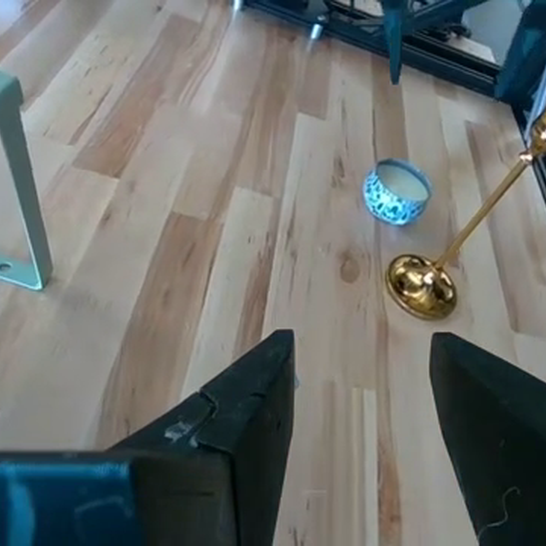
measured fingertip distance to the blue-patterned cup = 38.0 cm
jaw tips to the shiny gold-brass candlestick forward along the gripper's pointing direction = 29.6 cm
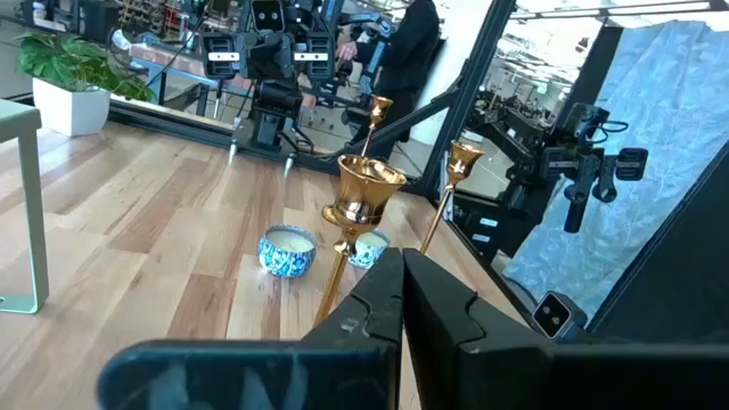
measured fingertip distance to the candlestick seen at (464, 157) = 24.5 cm
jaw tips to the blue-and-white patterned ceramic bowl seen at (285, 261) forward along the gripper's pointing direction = 24.8 cm
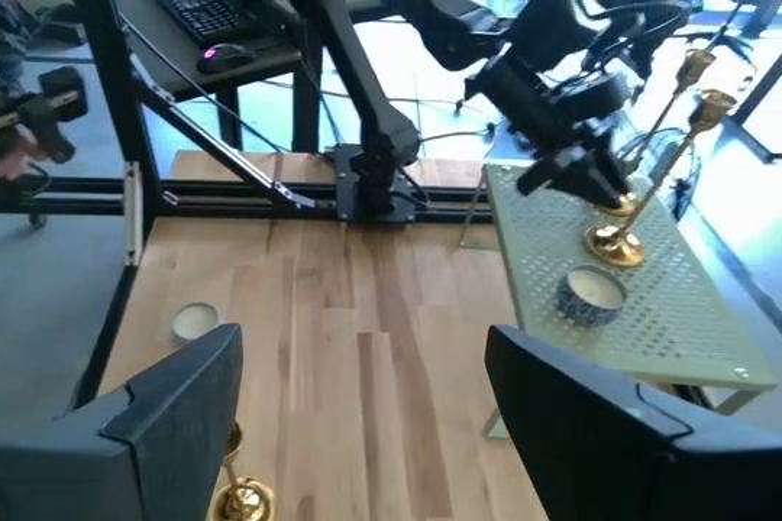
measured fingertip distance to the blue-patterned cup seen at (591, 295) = 43.6 cm
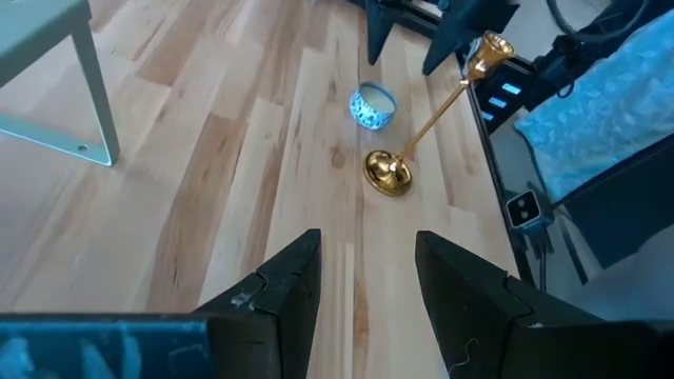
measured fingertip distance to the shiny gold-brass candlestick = 31.4 cm
